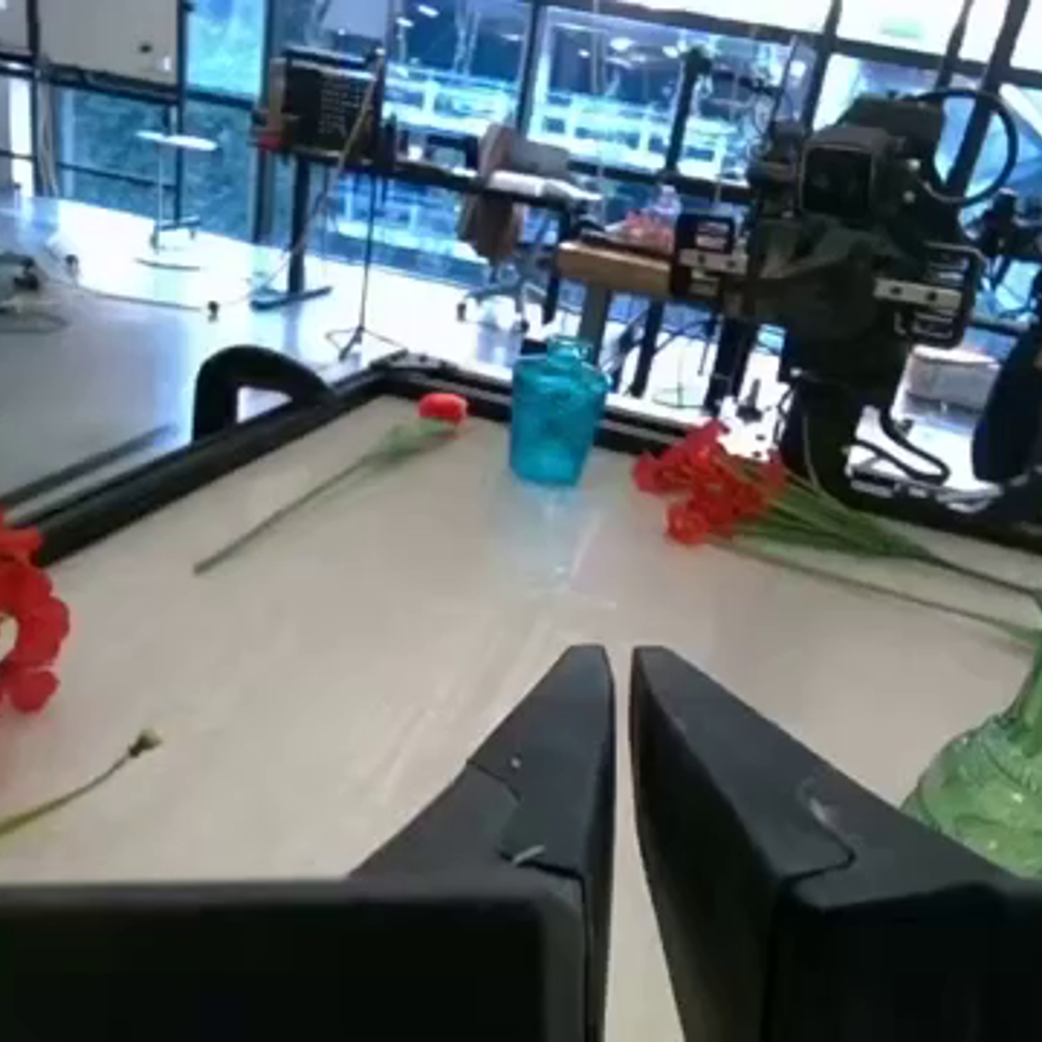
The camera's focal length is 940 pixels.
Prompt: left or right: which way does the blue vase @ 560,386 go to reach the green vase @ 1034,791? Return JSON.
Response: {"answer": "right"}

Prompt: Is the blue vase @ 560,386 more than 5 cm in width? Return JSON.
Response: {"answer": true}

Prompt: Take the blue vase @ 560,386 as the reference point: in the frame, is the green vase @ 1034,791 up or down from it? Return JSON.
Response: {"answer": "down"}

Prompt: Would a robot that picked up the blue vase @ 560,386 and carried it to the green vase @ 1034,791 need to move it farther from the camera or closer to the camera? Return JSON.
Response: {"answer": "closer"}

